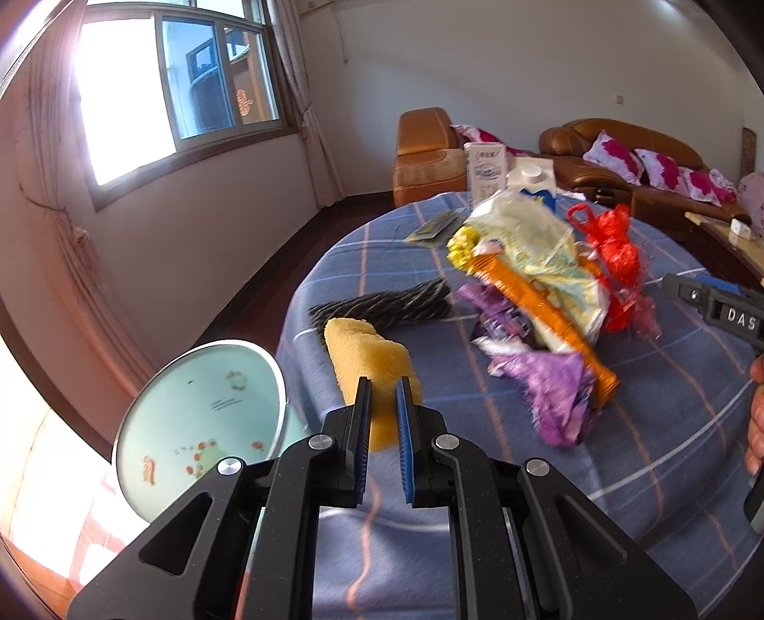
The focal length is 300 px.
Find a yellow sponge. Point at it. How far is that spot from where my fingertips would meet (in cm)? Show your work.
Where the fingertips would meet: at (382, 390), depth: about 13.1 cm
Yellow sponge: at (359, 352), depth: about 13.7 cm
Ahead = object depth - fingertip depth = 13.7 - 13.1 = 0.6 cm
Right of the fingertips: about -1.1 cm
Down from the fingertips: about -1.7 cm
Distance = sqrt(ahead^2 + right^2 + down^2) = sqrt(0.6^2 + (-1.1)^2 + (-1.7)^2) = 2.1 cm
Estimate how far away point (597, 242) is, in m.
0.235
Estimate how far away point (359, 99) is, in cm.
208.5
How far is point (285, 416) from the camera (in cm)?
21.0
